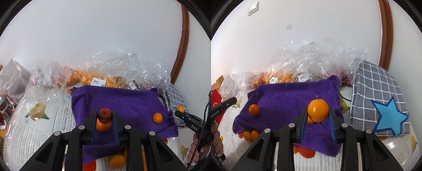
the blue star at 380,105 distance from viewpoint (cm): 20
more distant of the surface at 338,107 / the orange at 318,110: surface at 338,107
the surface at 372,68 camera depth (cm): 29
depth reading for the surface at 323,127 (cm): 18
the blue star at 380,105 distance from the orange at 318,110 (cm): 22
Euclidean the surface at 292,92–the surface at 359,77 (cm): 26
lens-to-surface at 379,69 distance (cm): 29
farther item, the surface at 359,77 vs the surface at 292,92: surface at 292,92
